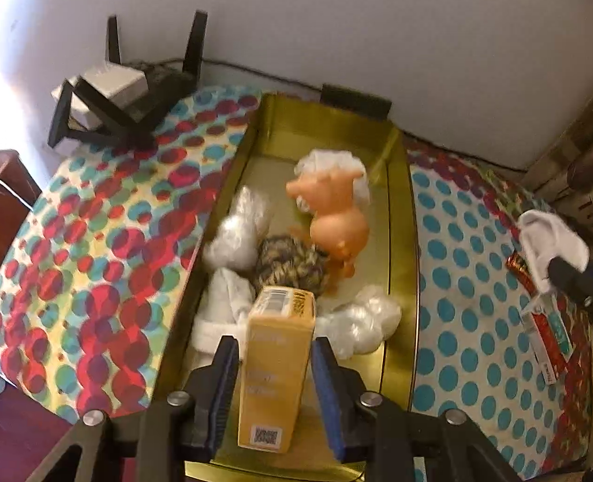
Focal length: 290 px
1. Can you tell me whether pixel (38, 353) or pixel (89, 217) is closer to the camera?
pixel (38, 353)
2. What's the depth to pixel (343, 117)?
289 millimeters
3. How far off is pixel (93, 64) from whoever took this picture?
332 millimeters
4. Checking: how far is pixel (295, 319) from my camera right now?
129 millimeters
